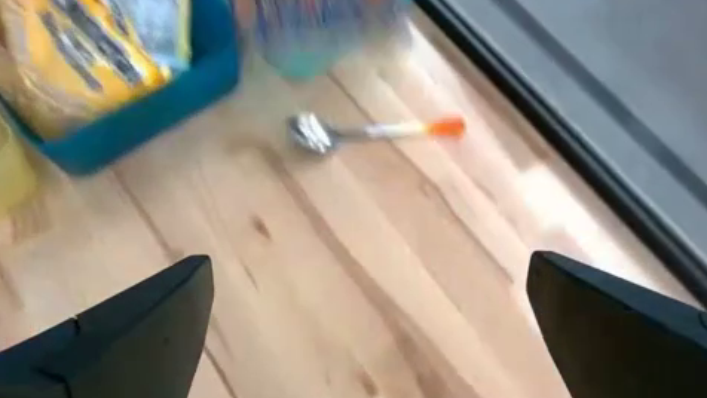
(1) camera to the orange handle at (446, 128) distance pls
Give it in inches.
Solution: 18.0 in
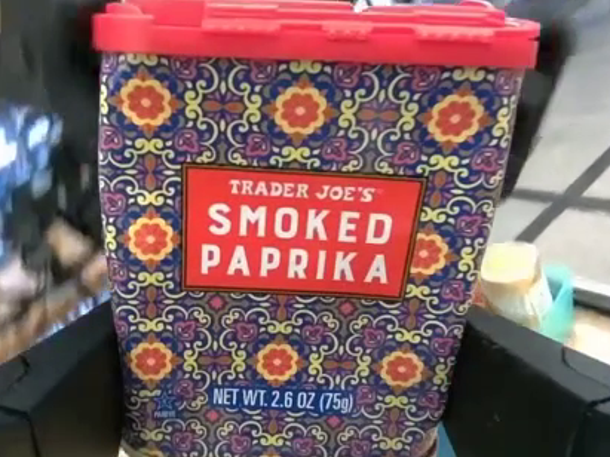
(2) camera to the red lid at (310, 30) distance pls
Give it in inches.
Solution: 2.5 in
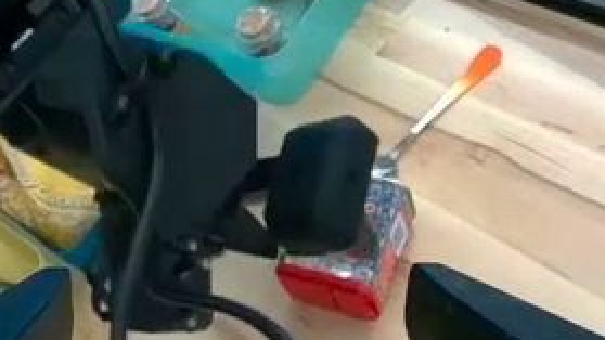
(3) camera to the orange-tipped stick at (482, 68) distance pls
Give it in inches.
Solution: 22.0 in
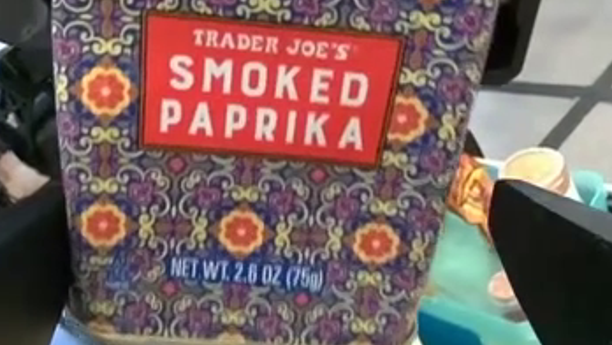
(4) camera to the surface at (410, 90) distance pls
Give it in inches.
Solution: 3.2 in
